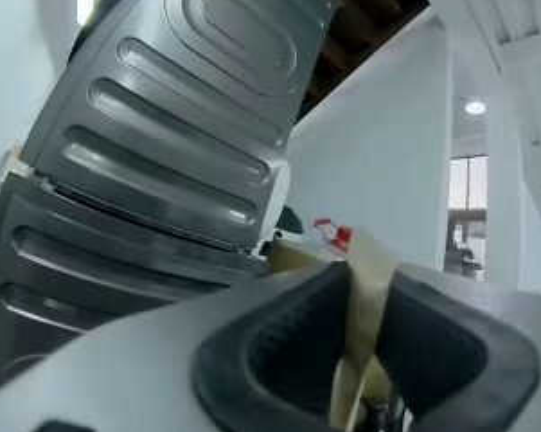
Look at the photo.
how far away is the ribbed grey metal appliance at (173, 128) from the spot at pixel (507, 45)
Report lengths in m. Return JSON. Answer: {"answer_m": 2.385}
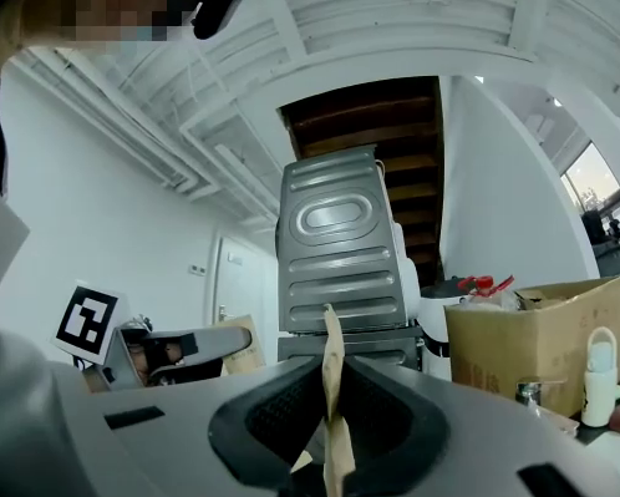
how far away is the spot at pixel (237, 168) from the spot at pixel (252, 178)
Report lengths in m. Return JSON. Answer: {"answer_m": 0.189}
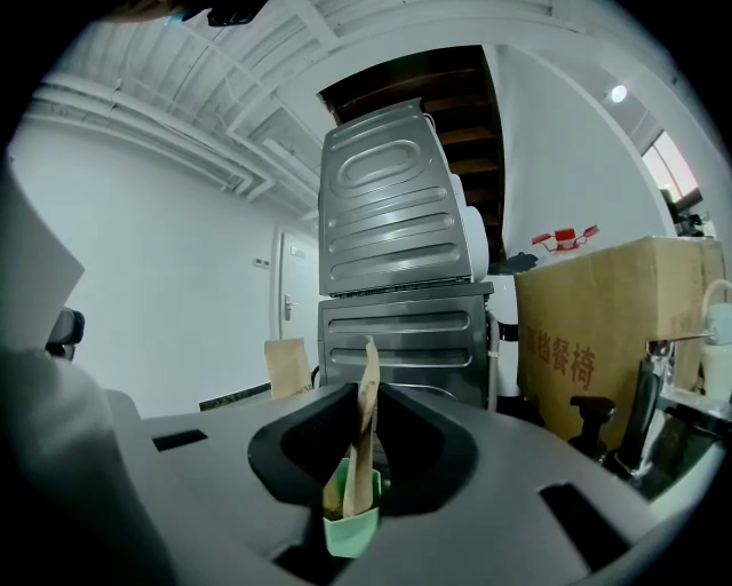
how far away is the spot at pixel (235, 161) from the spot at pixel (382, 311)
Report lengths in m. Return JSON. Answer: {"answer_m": 1.993}
